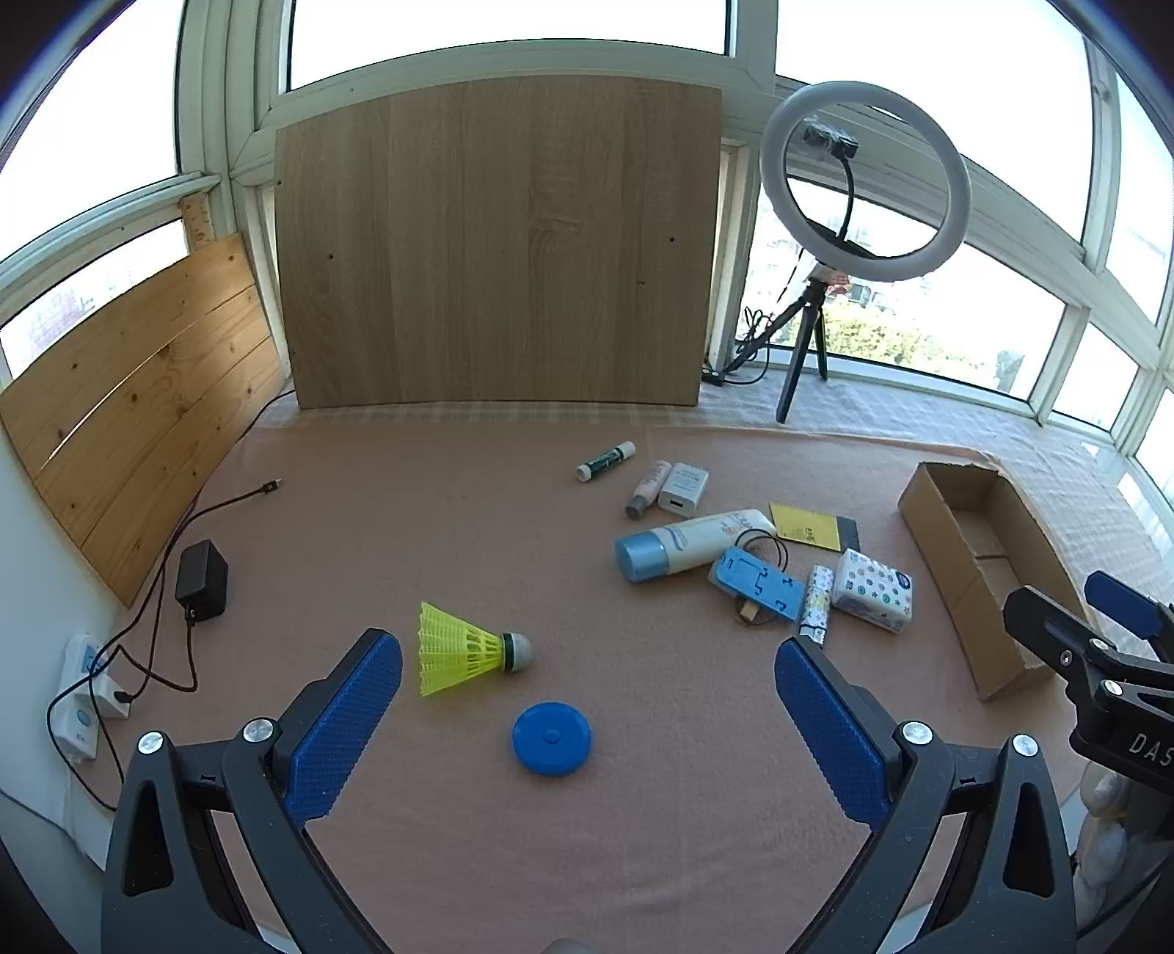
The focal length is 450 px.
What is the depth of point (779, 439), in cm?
51.3
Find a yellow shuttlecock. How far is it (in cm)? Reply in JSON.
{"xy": [458, 650], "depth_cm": 27.0}
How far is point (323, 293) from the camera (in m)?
0.460
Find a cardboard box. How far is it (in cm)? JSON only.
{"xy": [955, 534], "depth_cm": 32.5}
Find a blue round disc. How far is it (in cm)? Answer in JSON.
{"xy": [552, 733], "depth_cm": 25.7}
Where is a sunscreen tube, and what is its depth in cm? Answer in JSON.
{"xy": [674, 548], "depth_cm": 35.1}
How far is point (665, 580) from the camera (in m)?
0.363
